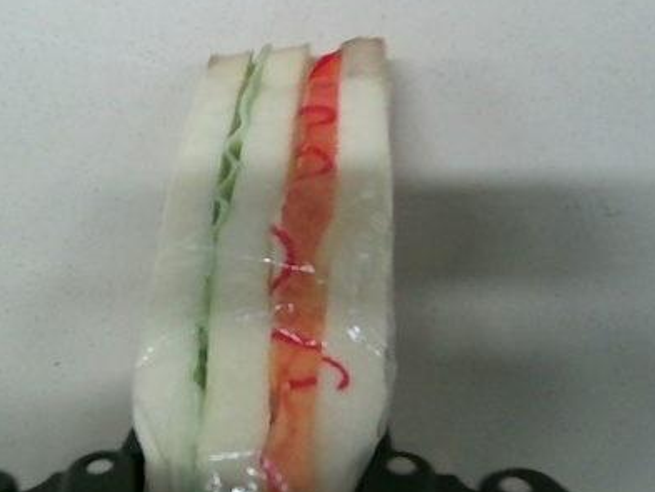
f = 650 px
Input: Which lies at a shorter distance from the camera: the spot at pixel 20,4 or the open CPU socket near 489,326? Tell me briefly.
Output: I can't answer that: there isn't an open CPU socket in the photo.
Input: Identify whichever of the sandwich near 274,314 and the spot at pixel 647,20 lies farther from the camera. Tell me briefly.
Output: It would be the spot at pixel 647,20.
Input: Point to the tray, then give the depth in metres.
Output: I can't see the tray here.
